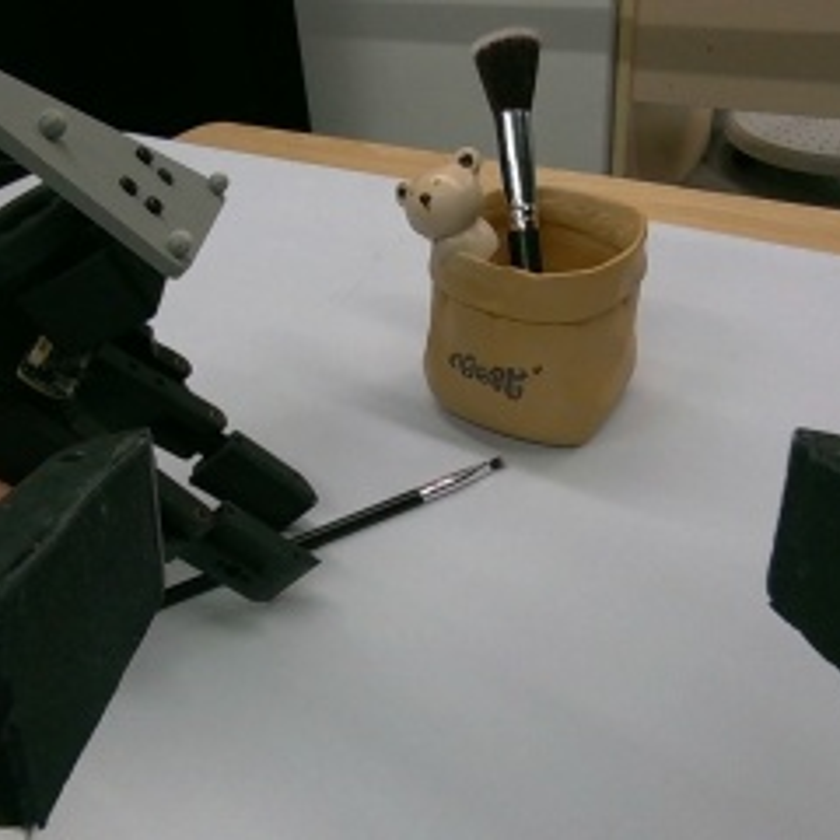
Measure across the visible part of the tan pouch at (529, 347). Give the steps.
Actual size ≈ 9.9 cm
Edges: (520, 436), (548, 186)
Size in the image = √((548 − 520)² + (436 − 186)²) = 252 px
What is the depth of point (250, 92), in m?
1.609
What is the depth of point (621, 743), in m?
0.202
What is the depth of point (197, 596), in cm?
25.8
